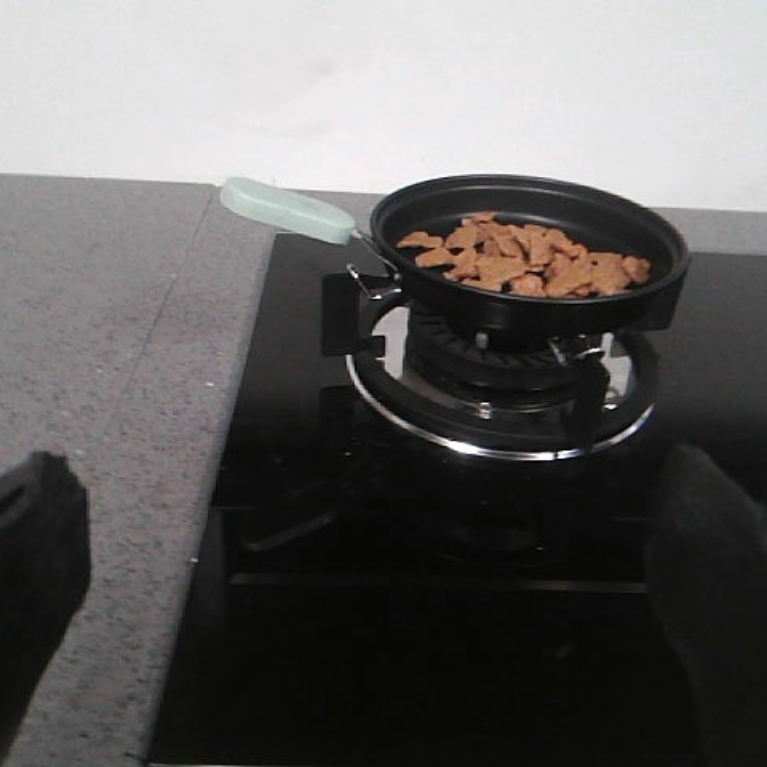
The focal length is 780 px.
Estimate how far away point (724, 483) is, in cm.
8.9
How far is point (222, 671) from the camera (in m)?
0.28
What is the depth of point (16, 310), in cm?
48.4
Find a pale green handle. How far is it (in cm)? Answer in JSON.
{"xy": [256, 200], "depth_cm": 35.4}
